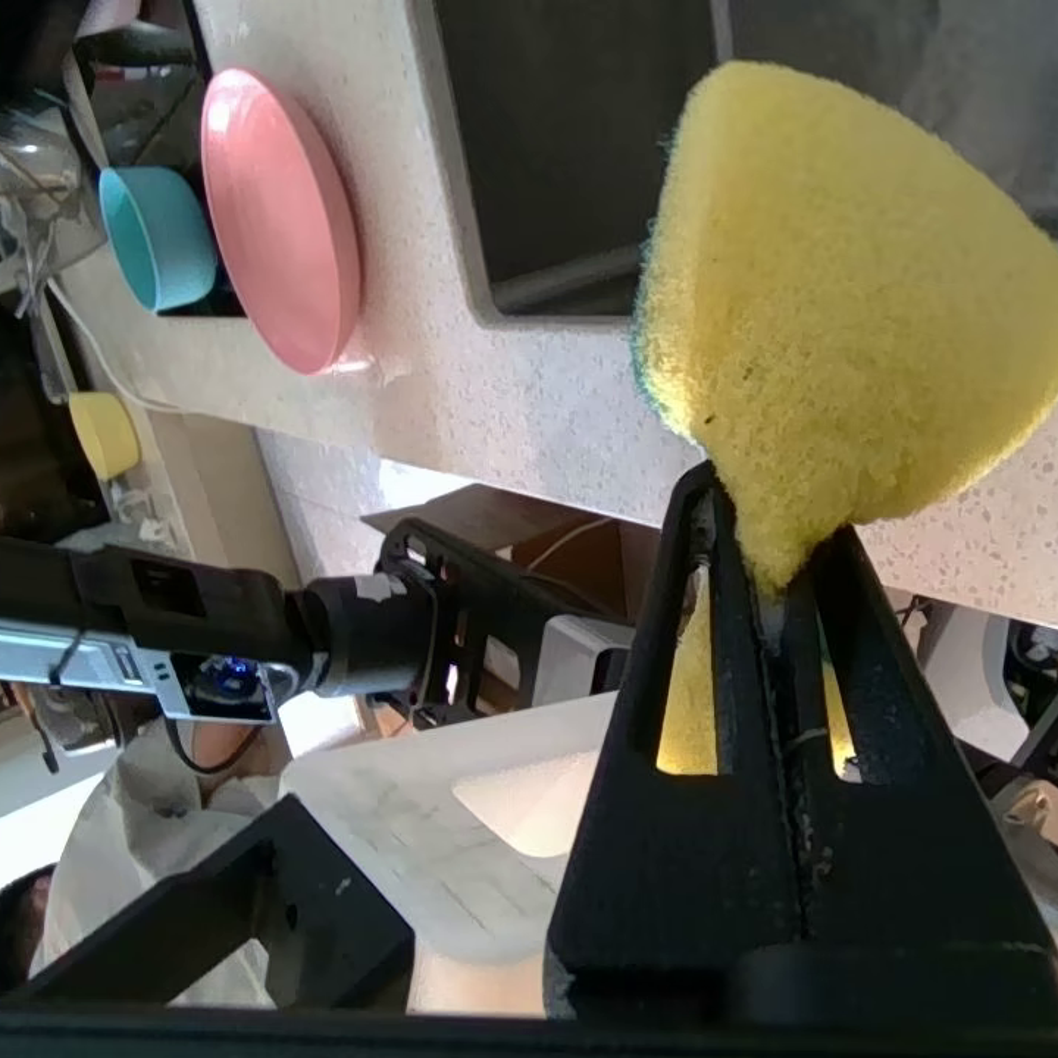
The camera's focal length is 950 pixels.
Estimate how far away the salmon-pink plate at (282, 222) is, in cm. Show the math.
Real size ≈ 20.1 cm
Edges: (251, 74), (315, 373)
Apparent size = √((315 - 251)² + (373 - 74)²) = 306 px
Depth = focal length × real size / apparent size = 950 × 20.1 / 306 = 62.4 cm
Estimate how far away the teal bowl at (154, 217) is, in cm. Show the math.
Real size ≈ 10.9 cm
Edges: (139, 168), (181, 304)
Apparent size = √((181 - 139)² + (304 - 168)²) = 142 px
Depth = focal length × real size / apparent size = 950 × 10.9 / 142 = 72.9 cm
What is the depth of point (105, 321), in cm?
120.4
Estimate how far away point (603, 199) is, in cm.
59.3
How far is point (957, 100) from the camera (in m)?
0.49
